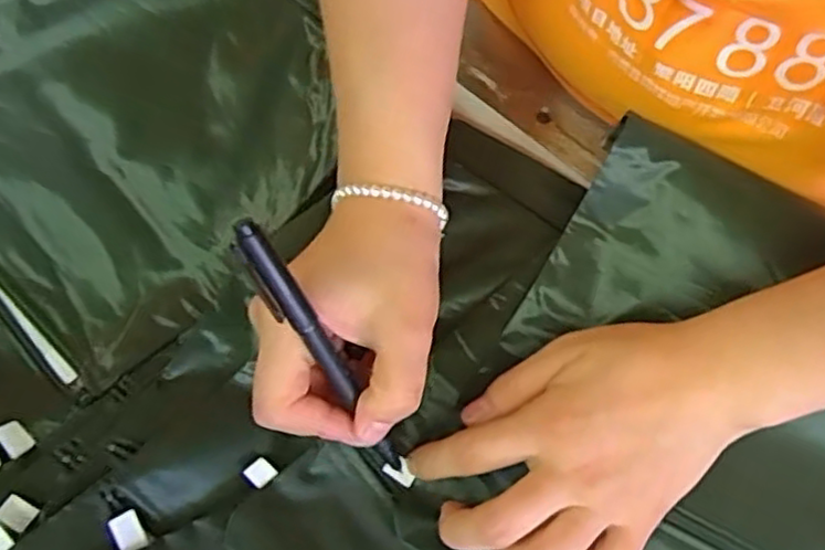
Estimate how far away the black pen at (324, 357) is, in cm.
29.3
